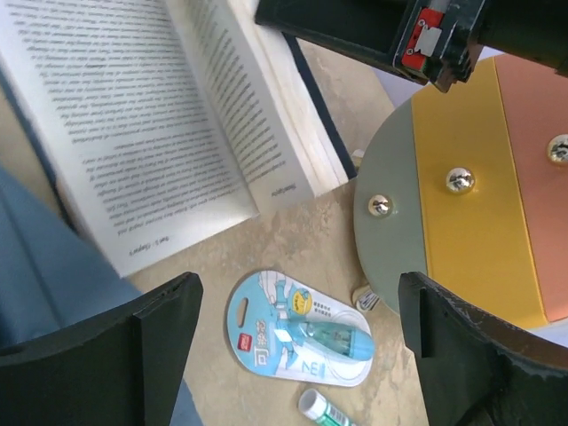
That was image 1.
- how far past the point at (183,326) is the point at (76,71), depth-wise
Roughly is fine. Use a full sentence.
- The point at (76,71) is farther from the camera than the point at (183,326) by 13 cm.
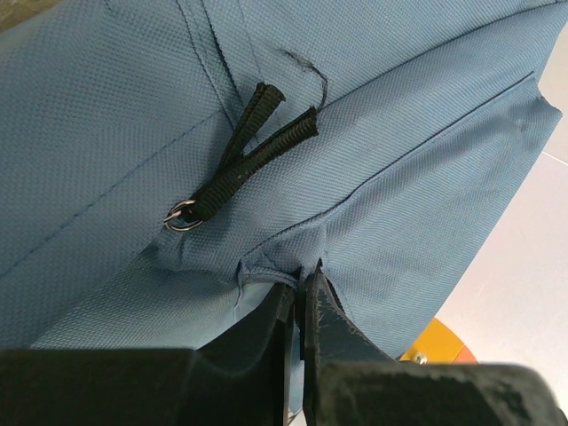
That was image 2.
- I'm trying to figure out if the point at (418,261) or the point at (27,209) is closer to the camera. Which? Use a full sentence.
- The nearer to the camera, of the point at (418,261) and the point at (27,209), is the point at (27,209).
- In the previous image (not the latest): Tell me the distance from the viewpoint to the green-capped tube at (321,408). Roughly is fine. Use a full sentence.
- The depth at the green-capped tube at (321,408) is 30 cm.
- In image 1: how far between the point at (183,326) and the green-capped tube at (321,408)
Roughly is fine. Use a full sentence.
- Measured in 3D, the distance from the point at (183,326) to the green-capped tube at (321,408) is 21 cm.
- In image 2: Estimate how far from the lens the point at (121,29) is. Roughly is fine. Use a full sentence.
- The point at (121,29) lies at roughly 11 cm from the camera.
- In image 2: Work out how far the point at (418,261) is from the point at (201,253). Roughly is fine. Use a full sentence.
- The point at (418,261) and the point at (201,253) are 11 cm apart.
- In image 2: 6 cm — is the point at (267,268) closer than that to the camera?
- no
